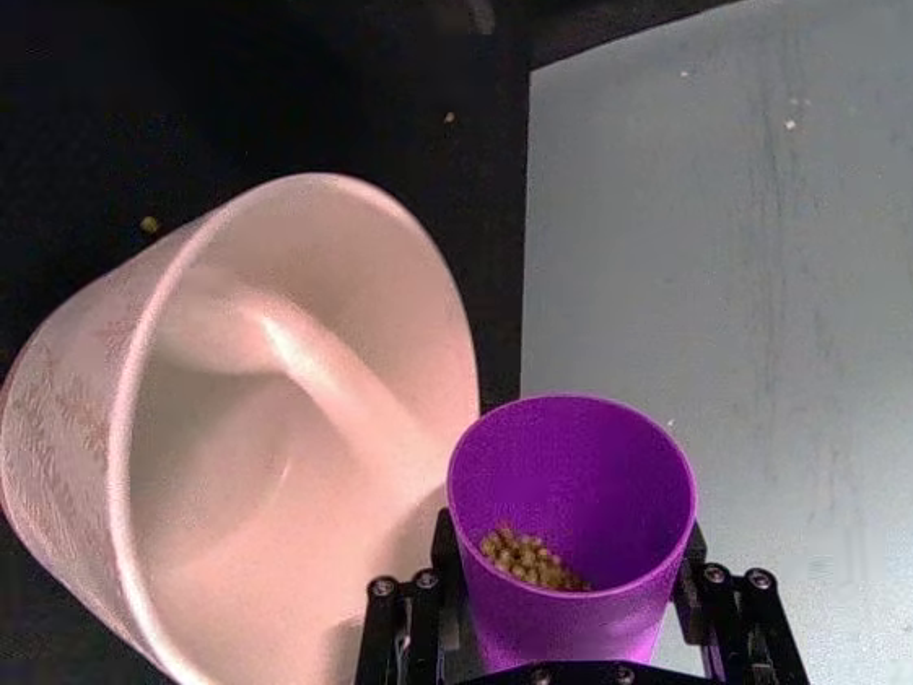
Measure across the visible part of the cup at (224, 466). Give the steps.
Physical size ≈ 12.4 cm
Edge pixels: (101, 618), (419, 227)
Size in pixels = √((419 - 101)² + (618 - 227)²) = 504 px
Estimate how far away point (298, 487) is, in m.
0.226
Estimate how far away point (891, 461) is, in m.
0.601
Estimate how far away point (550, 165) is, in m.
0.823
